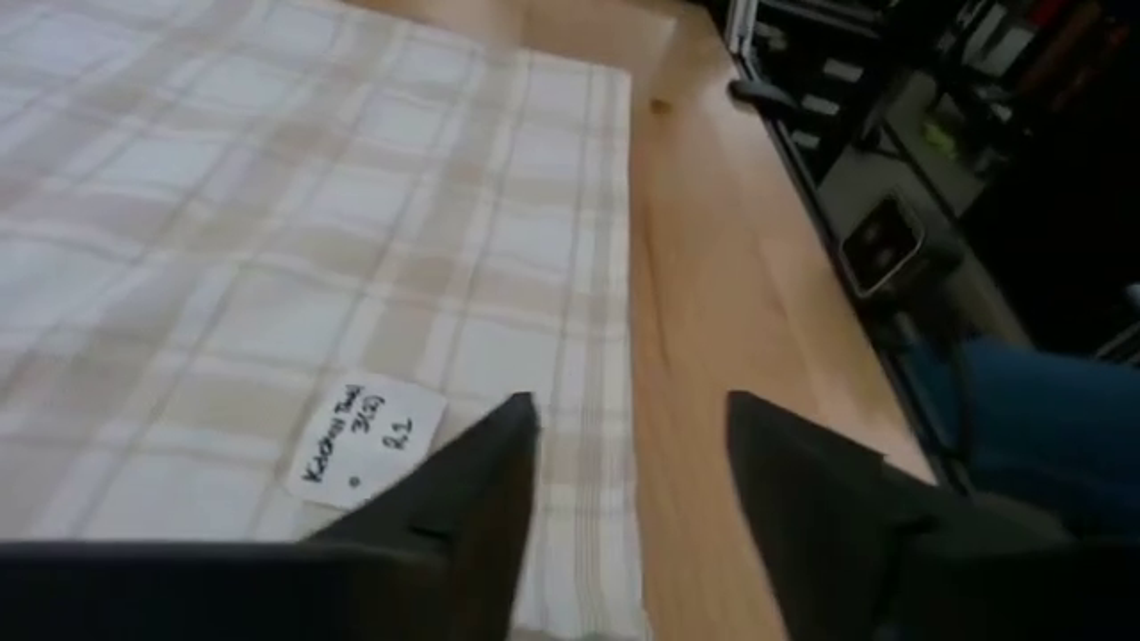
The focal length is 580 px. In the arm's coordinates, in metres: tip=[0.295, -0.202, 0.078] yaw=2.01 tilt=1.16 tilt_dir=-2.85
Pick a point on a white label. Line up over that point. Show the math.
White label: pixel (374, 424)
Spot straight below the gripper: (522, 586)
Error right in the image ~ -0.052 m
Error up in the image ~ 0.044 m
Image right, in the arm's axes = (cos(yaw), sin(yaw)) = (cos(2.01), sin(2.01)) = (-0.425, 0.905)
Image up, in the arm's axes = (-sin(yaw), cos(yaw)) = (-0.905, -0.425)
Move = error right * image right + error up * image up = -0.052 * (-0.425, 0.905) + 0.044 * (-0.905, -0.425) = (-0.018, -0.066) m
Goal = tip + move = (0.295, -0.202) + (-0.018, -0.066) = (0.277, -0.268) m
Distance to move = sqrt((-0.018)**2 + (-0.066)**2) = 0.068 m
Lined up already (within 0.02 m)? 0.068 >= 0.02, so no
